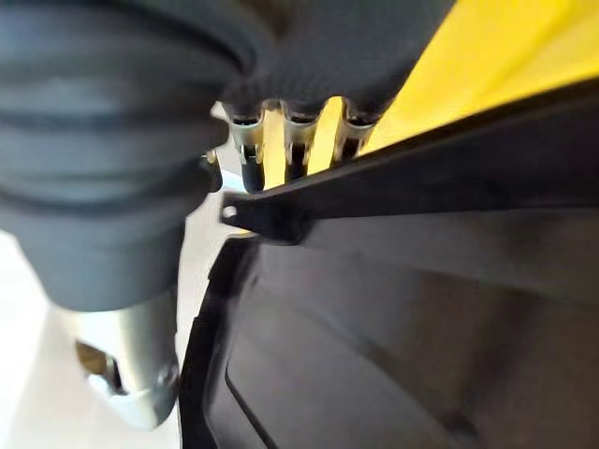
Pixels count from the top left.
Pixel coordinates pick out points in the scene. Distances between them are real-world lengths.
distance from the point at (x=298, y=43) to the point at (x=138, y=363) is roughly 15.2 centimeters
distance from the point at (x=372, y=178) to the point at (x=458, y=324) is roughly 6.2 centimeters
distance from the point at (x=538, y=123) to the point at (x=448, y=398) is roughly 9.8 centimeters
